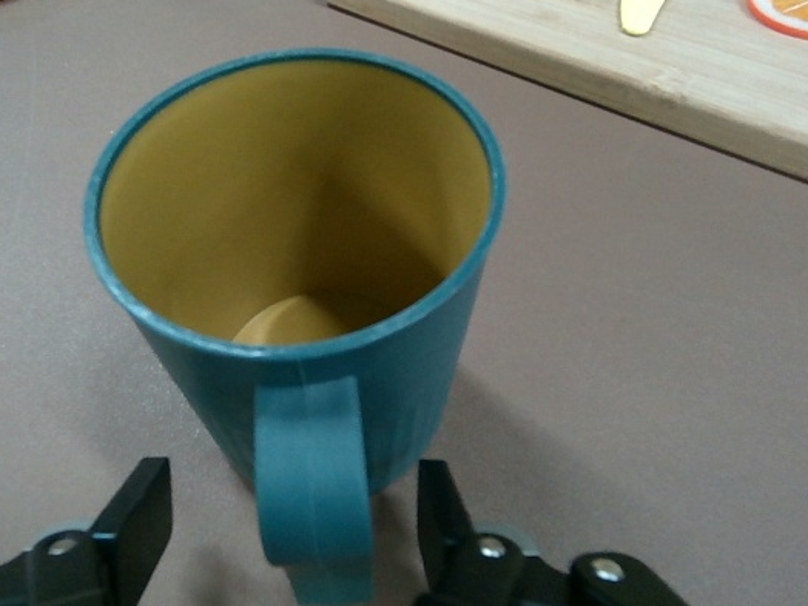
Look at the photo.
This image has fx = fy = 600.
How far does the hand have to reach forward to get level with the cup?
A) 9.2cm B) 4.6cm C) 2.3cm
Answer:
C
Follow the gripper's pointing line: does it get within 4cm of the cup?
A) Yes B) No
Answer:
B
